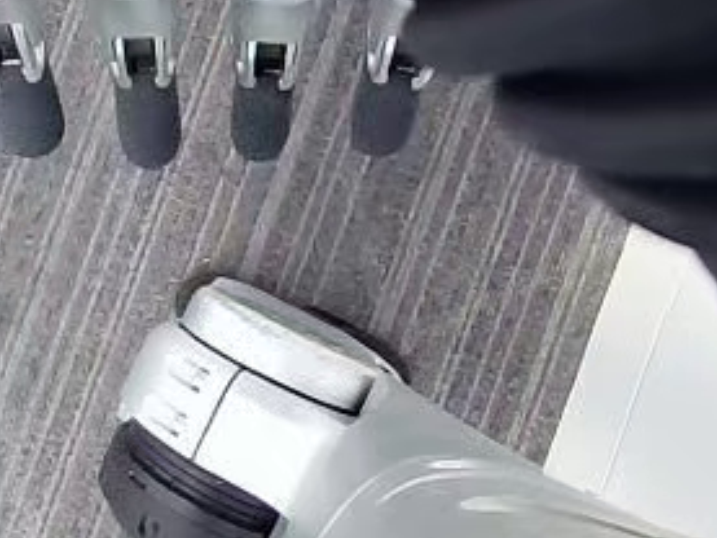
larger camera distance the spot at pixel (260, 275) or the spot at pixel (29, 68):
the spot at pixel (260, 275)
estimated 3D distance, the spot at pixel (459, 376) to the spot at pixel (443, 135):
18.5 cm
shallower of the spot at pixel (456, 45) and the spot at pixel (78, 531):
the spot at pixel (456, 45)
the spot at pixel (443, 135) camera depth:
60.6 cm
